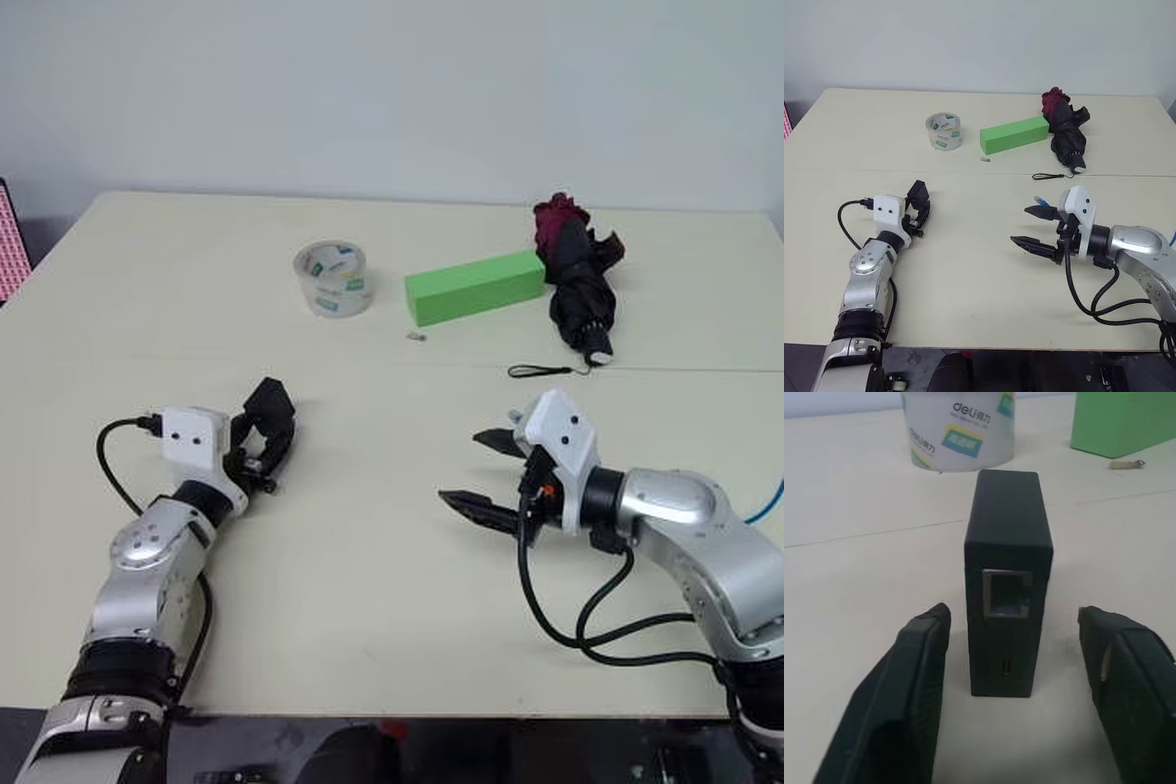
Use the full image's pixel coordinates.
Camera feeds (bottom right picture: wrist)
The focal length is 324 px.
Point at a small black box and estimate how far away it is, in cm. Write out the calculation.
Pixel: (1003, 605)
Edge pixels: (966, 583), (1047, 583)
Size in the image = 1047 - 966 = 81 px
True size ≈ 2.0 cm
Depth = focal length * true size / size in the image = 324 * 2.0 / 81 = 8.0 cm
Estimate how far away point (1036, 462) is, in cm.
28.0
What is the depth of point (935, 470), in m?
0.27
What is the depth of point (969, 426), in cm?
25.0
